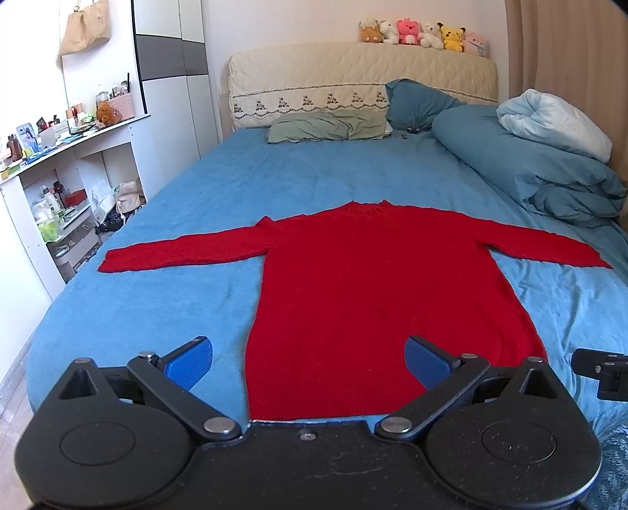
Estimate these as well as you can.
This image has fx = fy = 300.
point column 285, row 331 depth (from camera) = 41.9 centimetres
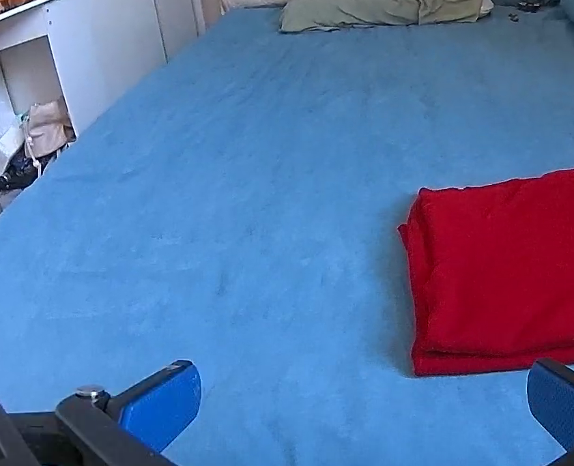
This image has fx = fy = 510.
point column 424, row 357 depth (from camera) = 38.6 centimetres
